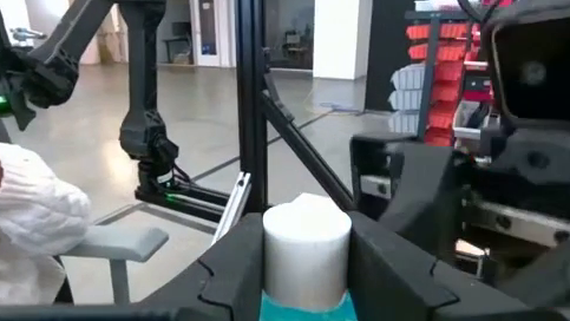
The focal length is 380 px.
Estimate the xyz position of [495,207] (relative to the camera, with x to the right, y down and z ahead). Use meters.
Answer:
(0.084, 0.019, 0.156)

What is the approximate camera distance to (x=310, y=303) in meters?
0.094

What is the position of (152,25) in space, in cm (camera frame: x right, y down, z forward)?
(-24.0, -24.5, 67.6)

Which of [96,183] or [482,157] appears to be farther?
[96,183]

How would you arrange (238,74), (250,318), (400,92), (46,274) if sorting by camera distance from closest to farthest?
(250,318), (238,74), (46,274), (400,92)

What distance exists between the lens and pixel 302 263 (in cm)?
9.0

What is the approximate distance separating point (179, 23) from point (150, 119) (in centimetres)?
510.4

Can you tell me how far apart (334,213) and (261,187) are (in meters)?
0.507

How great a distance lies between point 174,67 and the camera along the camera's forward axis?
18.509 ft

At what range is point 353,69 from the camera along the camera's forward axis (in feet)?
16.921

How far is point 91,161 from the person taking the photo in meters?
3.251

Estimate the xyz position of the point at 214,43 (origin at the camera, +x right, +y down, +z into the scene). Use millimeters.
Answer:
(-1002, -1651, 5312)

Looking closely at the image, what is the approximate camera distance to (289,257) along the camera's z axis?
9.0 cm

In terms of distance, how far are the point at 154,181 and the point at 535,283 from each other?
0.702 metres

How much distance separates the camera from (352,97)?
4.899 metres

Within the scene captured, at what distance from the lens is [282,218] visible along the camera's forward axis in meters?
0.096

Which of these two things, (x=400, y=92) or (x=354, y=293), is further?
(x=400, y=92)

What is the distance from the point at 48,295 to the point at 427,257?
773 millimetres

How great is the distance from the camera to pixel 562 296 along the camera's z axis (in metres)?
0.093

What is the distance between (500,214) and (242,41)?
44.4 cm

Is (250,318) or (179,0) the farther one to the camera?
(179,0)

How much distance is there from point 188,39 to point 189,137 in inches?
81.51

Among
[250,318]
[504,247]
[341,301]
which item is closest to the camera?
[250,318]
